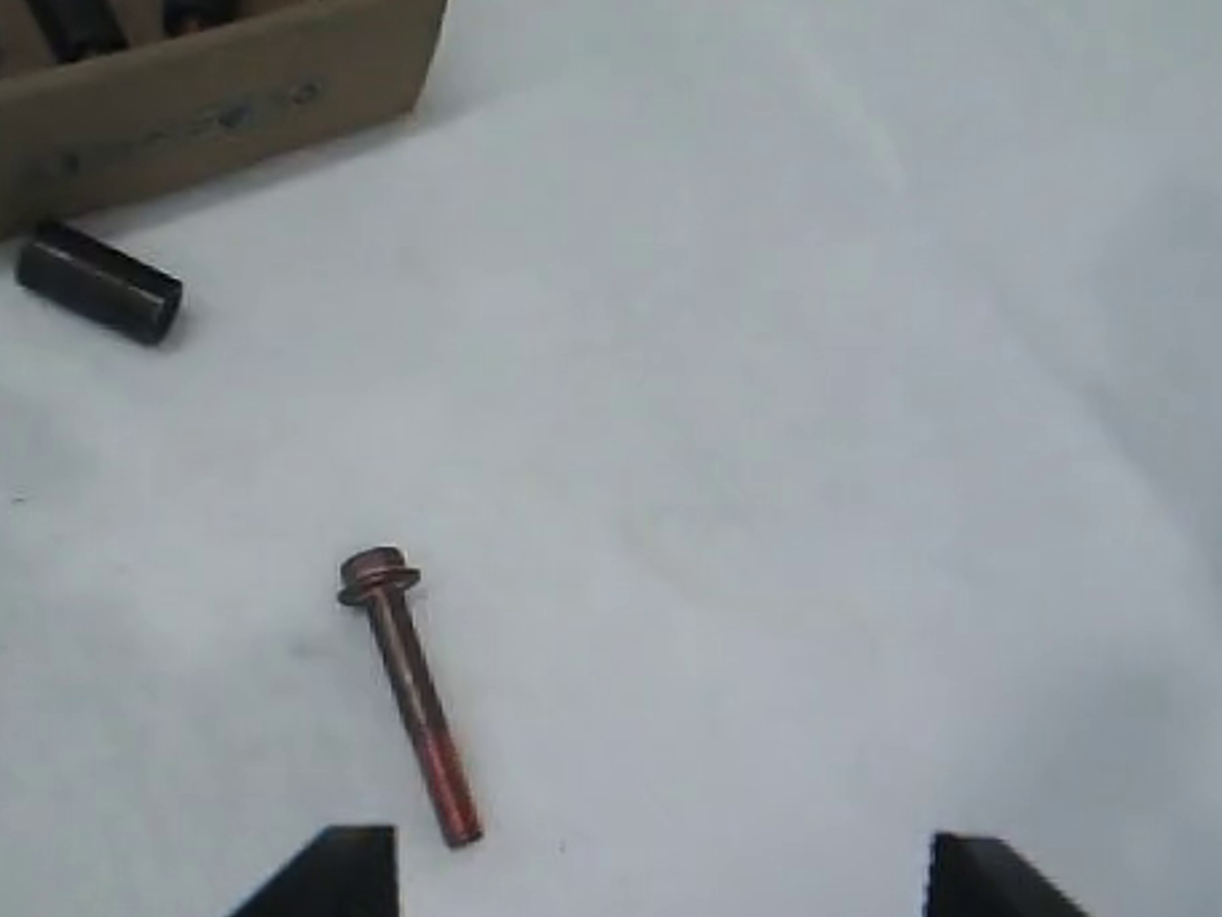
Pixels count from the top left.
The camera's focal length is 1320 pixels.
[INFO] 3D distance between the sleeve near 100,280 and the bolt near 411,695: 12.3cm
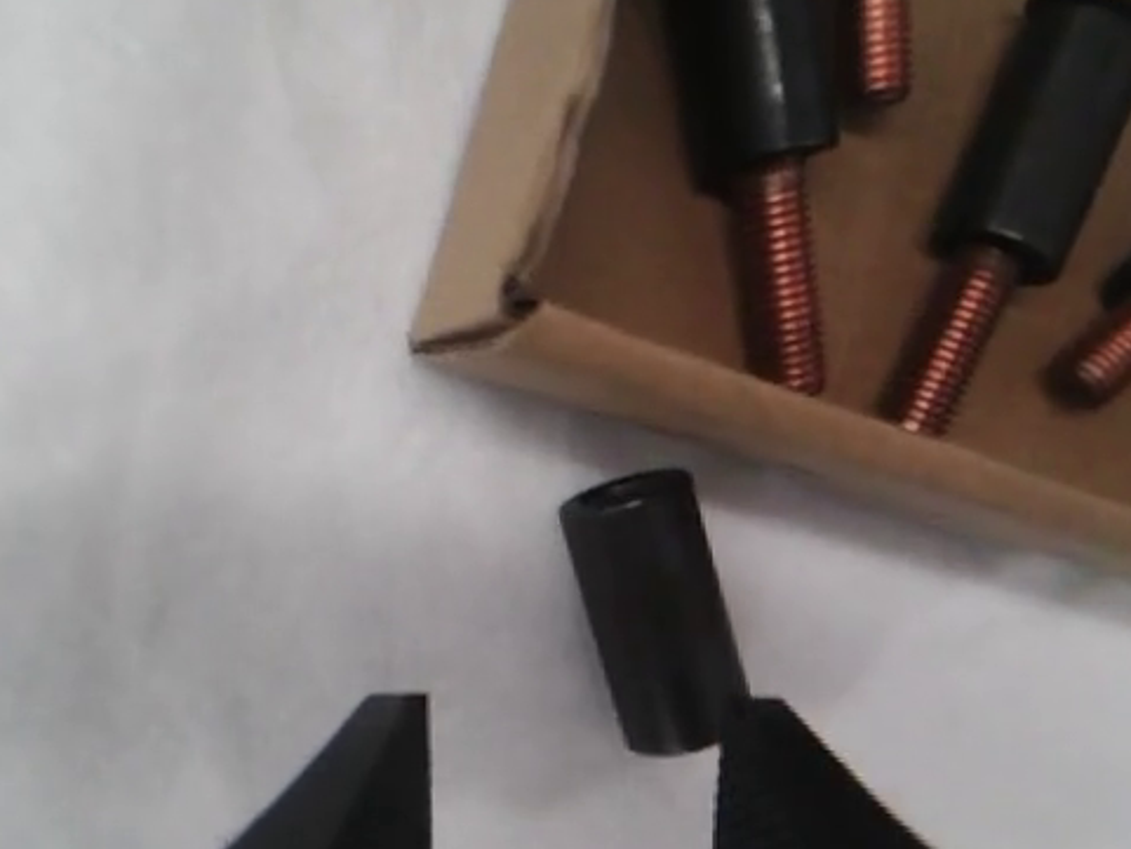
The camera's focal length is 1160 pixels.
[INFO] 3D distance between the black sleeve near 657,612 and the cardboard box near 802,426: 4.3cm
